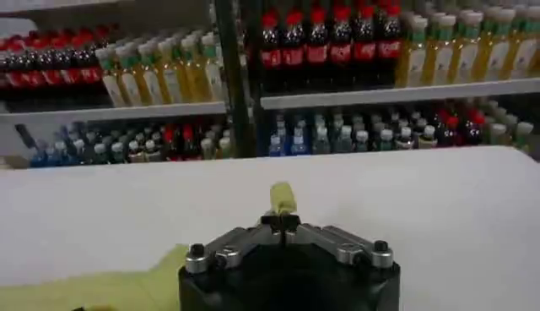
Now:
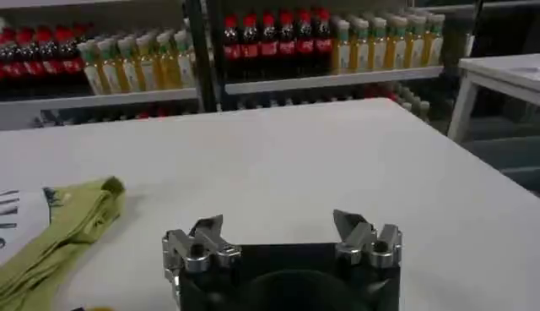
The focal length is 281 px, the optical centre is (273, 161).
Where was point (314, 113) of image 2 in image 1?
[391, 174]
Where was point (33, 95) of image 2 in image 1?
[52, 107]
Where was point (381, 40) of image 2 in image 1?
[472, 41]
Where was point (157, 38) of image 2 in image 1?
[182, 42]
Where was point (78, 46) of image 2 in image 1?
[96, 52]
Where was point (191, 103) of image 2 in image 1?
[221, 117]
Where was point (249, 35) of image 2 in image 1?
[293, 36]
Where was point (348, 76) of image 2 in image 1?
[419, 89]
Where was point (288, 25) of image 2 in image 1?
[344, 24]
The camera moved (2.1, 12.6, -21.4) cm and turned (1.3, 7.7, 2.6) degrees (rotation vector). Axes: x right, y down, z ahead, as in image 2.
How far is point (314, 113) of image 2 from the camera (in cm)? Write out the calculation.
In image 1: (391, 174)
Lens distortion: small
Corrected for the turn = (391, 174) rotated by (-1.3, -7.7, -2.6) degrees = (349, 175)
Shift in y = 175 − 113 = 62 px
Pixels from centre = 175 − 161 = 14 px
Depth = (focal length × move down − pixels from centre × move ahead) ÷ shift = (281 × 12.6 − 14 × (-21.4)) ÷ 62 = (3540.6 − (-299.6)) ÷ 62 = 3840.2 ÷ 62 = 61.9 cm
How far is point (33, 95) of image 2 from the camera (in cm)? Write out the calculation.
In image 1: (52, 107)
Lens distortion: small
Corrected for the turn = (52, 107) rotated by (-1.3, -7.7, -2.6) degrees = (-18, 119)
Shift in x = -18 − 33 = -51 px
Pixels from centre = -18 − 273 = -291 px
Depth = (focal length × move right − pixels from centre × move ahead) ÷ shift = (281 × 2.1 − (-291) × (-21.4)) ÷ (-51) = (590.1 − 6227.4) ÷ (-51) = -5637.3 ÷ (-51) = 110.5 cm
